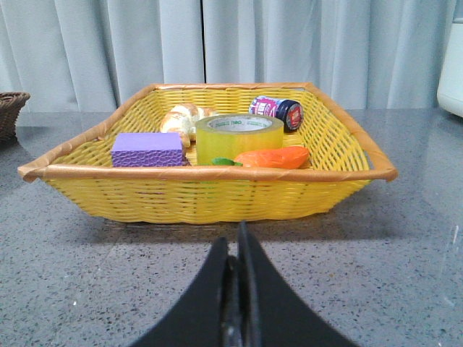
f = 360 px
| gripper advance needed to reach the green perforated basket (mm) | Not in frame |
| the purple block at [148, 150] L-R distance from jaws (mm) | 75 to the left |
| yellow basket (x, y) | [218, 191] |
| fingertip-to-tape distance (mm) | 286 |
